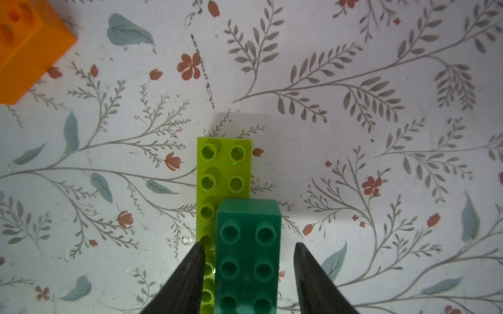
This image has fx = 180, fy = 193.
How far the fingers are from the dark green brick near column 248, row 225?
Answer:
approx. 2.3 cm
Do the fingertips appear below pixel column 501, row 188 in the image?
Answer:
yes
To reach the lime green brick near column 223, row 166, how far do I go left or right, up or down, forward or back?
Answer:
left by 1.5 cm; up by 3.7 cm; forward by 2.4 cm
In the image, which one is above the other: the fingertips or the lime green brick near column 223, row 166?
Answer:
the lime green brick near column 223, row 166
